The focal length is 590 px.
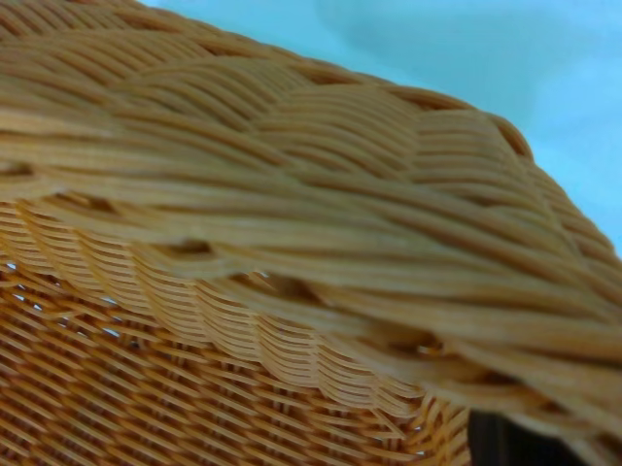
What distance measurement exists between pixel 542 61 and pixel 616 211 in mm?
78

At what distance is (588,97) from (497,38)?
0.161ft

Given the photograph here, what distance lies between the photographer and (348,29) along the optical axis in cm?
31.5

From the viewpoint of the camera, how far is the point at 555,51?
0.27 m

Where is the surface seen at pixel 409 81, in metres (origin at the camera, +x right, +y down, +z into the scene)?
(0.054, -0.082, 0.310)

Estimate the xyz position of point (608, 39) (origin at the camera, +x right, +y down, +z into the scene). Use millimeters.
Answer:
(128, -84, 251)

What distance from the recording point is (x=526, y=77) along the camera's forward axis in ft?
0.91

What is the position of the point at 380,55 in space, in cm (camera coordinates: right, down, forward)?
(4.0, -9.7, 31.4)

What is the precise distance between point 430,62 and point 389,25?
2.9 cm

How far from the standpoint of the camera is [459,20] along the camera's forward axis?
283 millimetres

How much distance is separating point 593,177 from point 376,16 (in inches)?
5.21

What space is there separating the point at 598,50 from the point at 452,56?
2.58 inches

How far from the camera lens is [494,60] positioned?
0.924 ft

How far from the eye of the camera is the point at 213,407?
8.87 inches

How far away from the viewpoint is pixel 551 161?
28.6 centimetres

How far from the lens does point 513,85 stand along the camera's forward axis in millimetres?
282

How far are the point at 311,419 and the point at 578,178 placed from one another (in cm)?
17.3

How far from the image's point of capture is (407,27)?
299 millimetres
